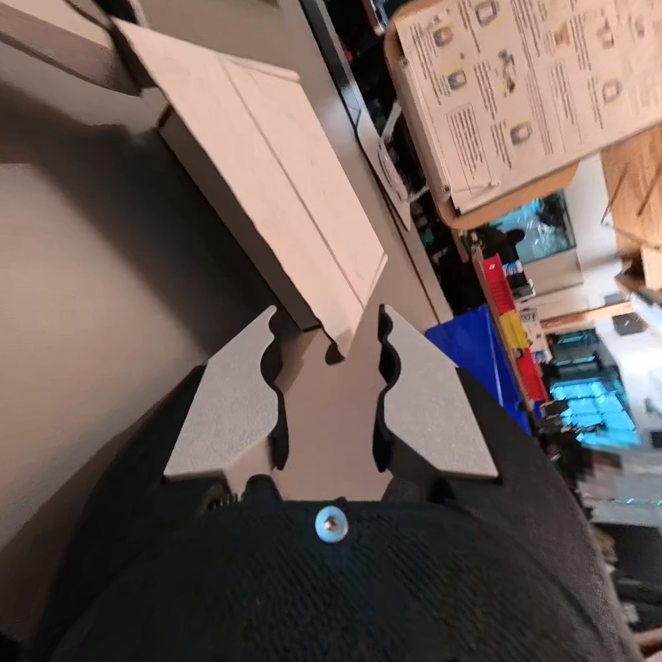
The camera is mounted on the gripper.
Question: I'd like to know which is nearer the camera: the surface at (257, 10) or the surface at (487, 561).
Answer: surface at (487, 561)

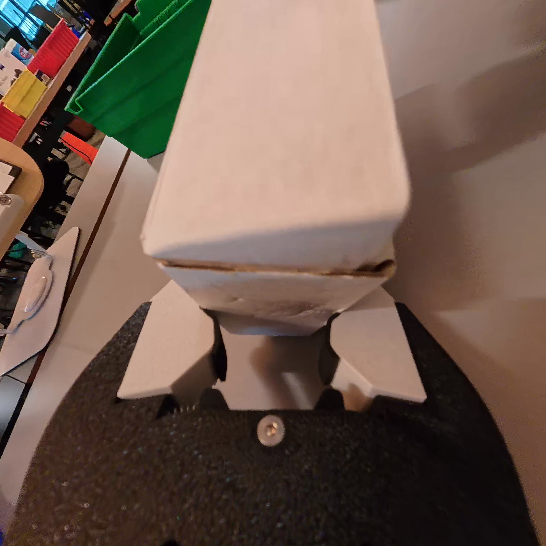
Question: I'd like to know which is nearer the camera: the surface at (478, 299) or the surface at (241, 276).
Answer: surface at (241, 276)

